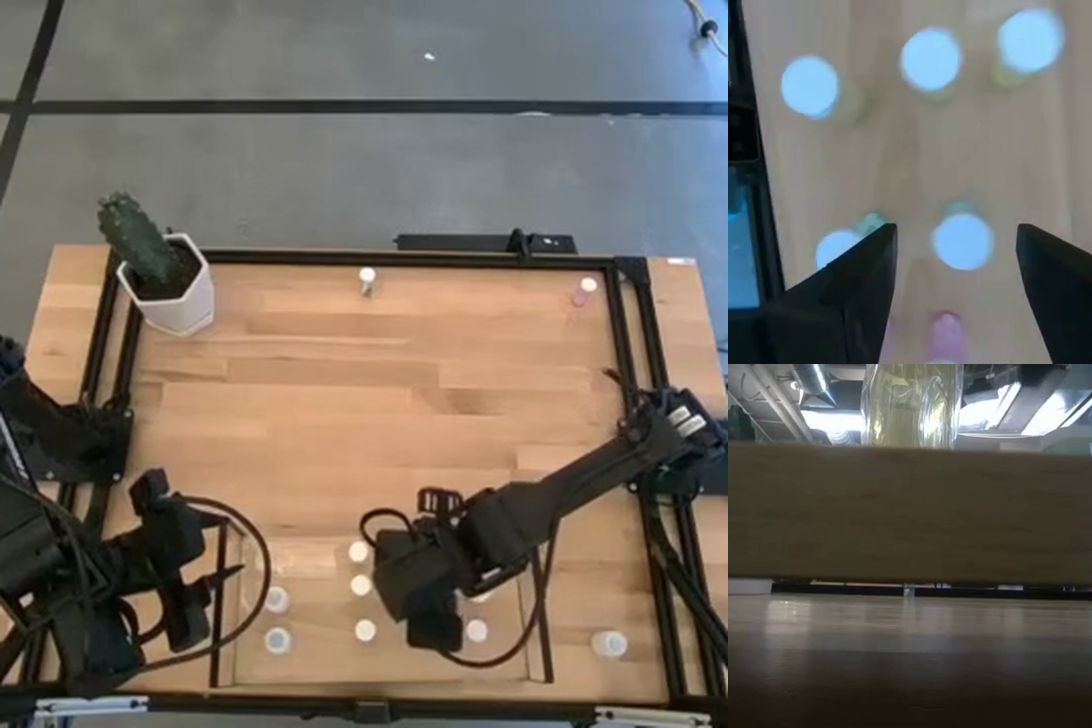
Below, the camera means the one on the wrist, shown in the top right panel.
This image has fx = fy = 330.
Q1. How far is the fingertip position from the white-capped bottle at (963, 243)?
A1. 4.0 cm.

